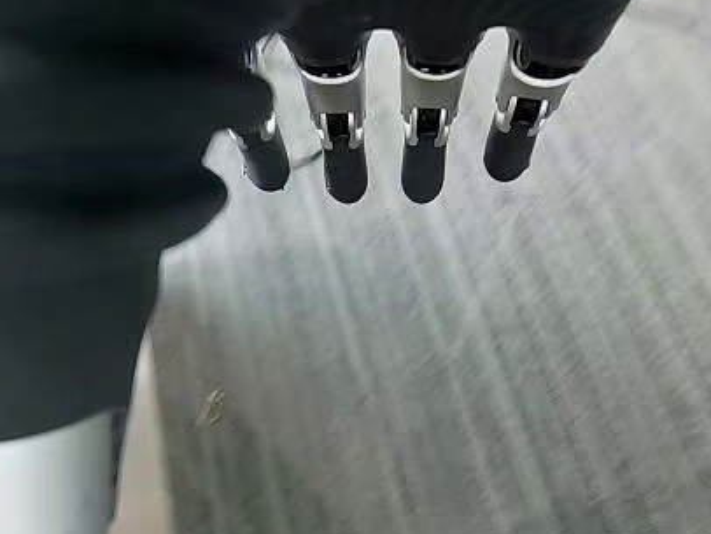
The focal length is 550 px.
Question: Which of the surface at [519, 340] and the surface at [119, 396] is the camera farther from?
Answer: surface at [519, 340]

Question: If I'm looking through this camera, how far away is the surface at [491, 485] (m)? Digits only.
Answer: 0.638

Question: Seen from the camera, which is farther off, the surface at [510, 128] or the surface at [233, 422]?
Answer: surface at [233, 422]

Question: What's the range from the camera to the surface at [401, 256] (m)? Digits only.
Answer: 0.727

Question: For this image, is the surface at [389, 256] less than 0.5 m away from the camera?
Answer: nope

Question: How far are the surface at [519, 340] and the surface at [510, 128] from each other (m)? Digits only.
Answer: 0.540

